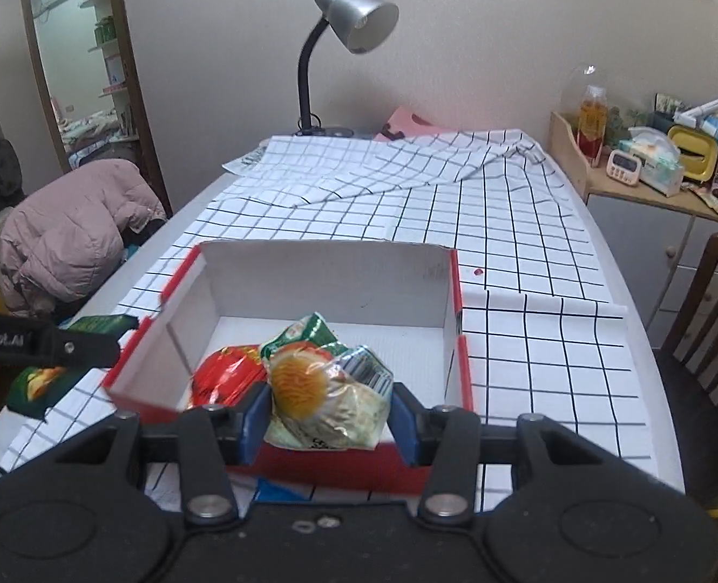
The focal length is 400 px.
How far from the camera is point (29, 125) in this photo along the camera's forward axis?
1411 mm

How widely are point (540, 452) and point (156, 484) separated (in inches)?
13.79

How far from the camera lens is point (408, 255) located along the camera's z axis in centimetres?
40.1

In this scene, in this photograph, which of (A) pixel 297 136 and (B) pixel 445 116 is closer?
(A) pixel 297 136

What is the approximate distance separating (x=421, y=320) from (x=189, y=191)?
1156 millimetres

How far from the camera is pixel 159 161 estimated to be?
1249 millimetres

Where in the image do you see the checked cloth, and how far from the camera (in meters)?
[528, 210], 0.666 meters

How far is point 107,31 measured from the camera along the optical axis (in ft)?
6.83

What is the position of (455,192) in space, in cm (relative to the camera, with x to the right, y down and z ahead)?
(18.2, -18.5, 72.4)

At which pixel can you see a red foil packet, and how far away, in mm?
[225, 375], 323 mm

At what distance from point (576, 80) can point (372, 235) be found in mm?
674

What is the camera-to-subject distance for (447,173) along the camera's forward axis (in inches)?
30.48

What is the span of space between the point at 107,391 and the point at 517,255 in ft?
1.77

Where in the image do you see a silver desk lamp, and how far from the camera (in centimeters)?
(355, 21), 63.2 centimeters

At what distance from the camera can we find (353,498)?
30.3cm

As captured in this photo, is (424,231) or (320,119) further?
(320,119)

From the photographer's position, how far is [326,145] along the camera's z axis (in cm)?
88.0

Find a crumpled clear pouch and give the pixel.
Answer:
(325, 391)

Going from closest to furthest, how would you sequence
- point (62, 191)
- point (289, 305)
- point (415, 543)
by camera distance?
point (415, 543)
point (289, 305)
point (62, 191)

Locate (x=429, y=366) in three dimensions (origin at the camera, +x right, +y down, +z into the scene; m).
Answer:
(0.075, 0.078, 0.412)

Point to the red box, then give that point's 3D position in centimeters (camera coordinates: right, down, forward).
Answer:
(452, 280), at (8.5, -1.0, 35.9)

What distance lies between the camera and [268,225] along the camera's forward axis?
2.148 feet
